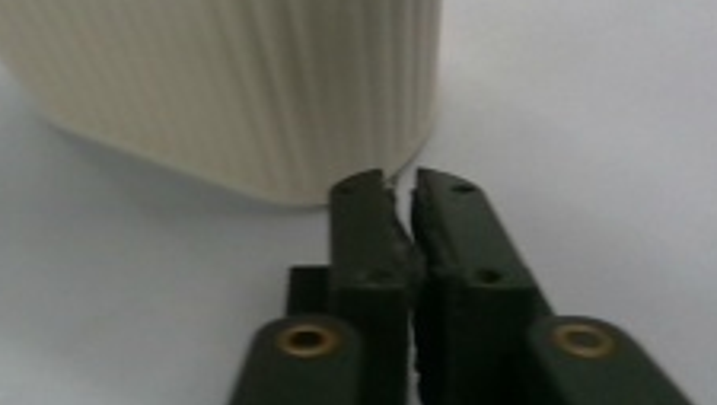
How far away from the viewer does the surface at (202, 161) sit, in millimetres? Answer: About 136 mm.
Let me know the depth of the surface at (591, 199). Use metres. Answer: About 0.137 m.
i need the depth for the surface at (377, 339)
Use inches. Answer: About 2.9 in.
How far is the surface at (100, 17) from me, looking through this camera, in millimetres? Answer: About 109 mm.
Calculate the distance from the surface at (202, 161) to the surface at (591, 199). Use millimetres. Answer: About 77 mm.
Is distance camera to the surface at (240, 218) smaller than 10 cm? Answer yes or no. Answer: No.
